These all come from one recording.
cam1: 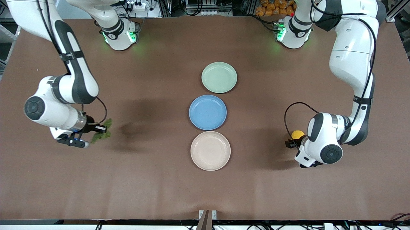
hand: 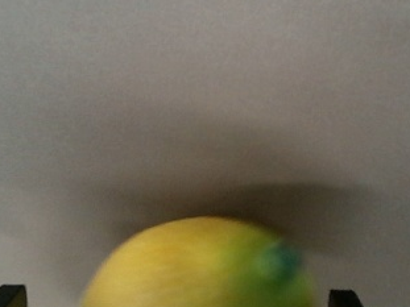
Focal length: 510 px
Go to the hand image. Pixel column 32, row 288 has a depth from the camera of 195 millimeters.
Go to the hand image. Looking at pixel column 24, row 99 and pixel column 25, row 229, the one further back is pixel column 25, row 229.
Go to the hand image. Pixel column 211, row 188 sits 156 millimeters from the camera.
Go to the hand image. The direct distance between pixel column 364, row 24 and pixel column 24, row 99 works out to 99 millimeters.
